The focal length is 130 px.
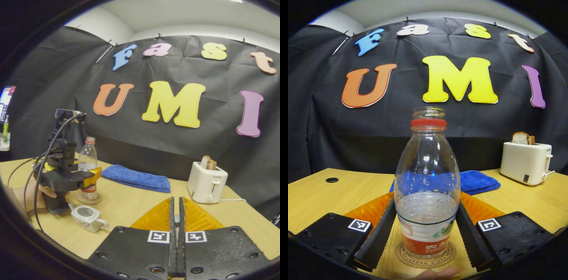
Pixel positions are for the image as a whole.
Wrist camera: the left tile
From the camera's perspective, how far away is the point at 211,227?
0.059 meters

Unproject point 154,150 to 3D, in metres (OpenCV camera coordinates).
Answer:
(0.086, 0.070, 0.756)

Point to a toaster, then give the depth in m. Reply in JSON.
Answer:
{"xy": [206, 182], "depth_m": 0.406}

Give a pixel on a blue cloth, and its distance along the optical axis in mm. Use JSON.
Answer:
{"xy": [136, 178], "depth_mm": 633}

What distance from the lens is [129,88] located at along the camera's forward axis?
85.1 cm

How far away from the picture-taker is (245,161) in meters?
0.512

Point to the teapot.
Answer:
(87, 217)

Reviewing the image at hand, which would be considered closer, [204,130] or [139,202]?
[139,202]

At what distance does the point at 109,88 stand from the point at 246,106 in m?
0.957

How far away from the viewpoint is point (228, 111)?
558 mm

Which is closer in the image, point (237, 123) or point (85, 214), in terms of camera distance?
point (85, 214)

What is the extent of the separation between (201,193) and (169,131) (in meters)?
0.427

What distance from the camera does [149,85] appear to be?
787mm

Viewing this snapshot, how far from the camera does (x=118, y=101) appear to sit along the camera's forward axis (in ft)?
2.910

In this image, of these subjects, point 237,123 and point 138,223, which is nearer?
point 138,223

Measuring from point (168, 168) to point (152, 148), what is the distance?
16.4 cm

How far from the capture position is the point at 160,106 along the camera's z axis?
75.0 cm

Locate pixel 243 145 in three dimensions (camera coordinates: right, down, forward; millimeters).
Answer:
(543, 17, 523)

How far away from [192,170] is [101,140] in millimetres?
682

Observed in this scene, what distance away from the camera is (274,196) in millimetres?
361
